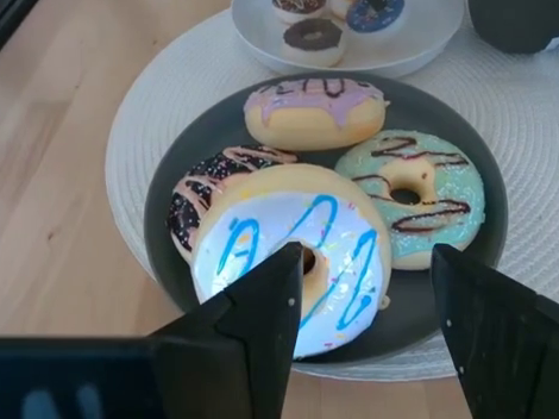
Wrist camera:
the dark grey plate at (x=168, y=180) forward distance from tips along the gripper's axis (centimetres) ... 11.6
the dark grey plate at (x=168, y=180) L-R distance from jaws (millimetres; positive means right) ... -106
